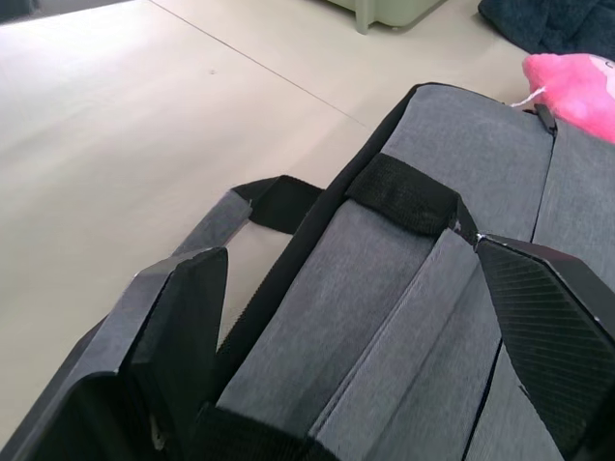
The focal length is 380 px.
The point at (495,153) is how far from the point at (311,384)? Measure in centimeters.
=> roughly 16.0 cm
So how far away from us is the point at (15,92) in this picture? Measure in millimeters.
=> Maybe 287 mm.
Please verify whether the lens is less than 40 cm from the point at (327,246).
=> yep
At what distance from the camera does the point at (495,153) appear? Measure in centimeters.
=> Somewhere near 20.7 cm.
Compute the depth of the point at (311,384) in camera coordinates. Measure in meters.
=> Looks like 0.129 m.
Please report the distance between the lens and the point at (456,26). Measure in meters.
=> 0.404 m.
